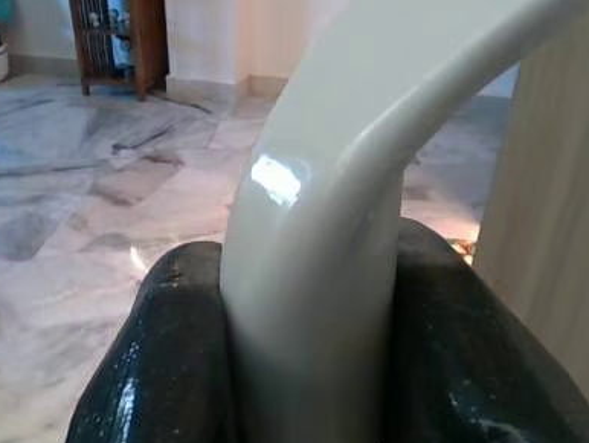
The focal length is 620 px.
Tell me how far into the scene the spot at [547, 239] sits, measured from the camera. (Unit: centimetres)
Depth: 62.0 centimetres.
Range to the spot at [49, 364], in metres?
Maybe 1.145 metres.
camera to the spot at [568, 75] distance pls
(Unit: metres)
0.555 metres.
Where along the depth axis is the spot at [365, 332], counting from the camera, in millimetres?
67 millimetres.
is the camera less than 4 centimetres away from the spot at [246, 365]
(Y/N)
N.
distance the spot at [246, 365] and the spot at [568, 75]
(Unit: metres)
About 0.554 metres, straight-line.
